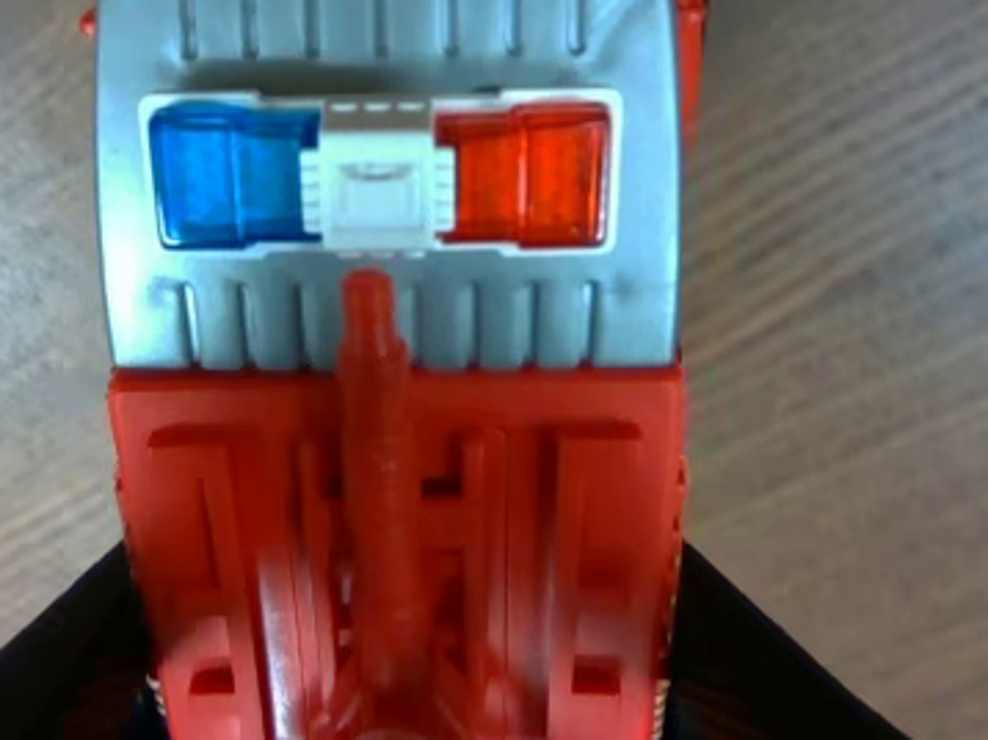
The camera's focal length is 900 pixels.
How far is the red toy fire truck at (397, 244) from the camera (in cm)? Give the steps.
True size ≈ 4.2 cm
Edges: (103, 244), (677, 244)
Size in the image = 677 - 103 = 574 px
Distance = focal length × true size / size in the image = 900 × 4.2 / 574 = 6.6 cm
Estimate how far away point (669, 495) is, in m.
0.068
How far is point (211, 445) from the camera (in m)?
0.067
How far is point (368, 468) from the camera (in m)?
0.065
